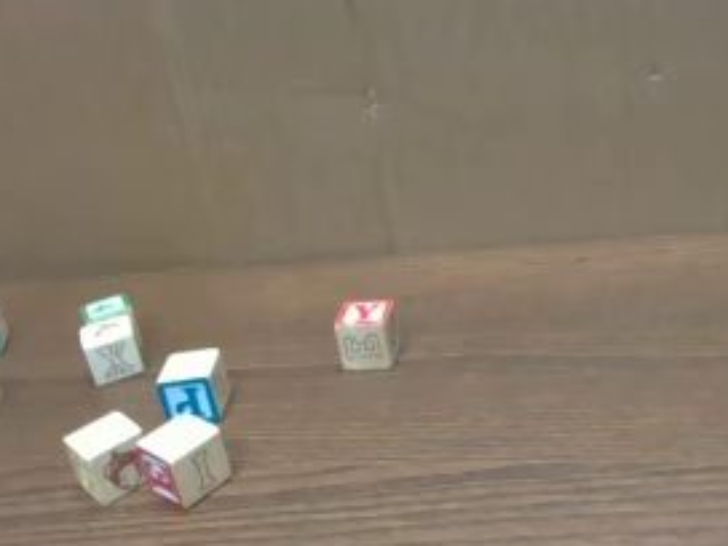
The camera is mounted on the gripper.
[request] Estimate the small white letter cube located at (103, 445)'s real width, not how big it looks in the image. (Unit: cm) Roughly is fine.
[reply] 3
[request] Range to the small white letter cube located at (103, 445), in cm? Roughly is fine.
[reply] 43
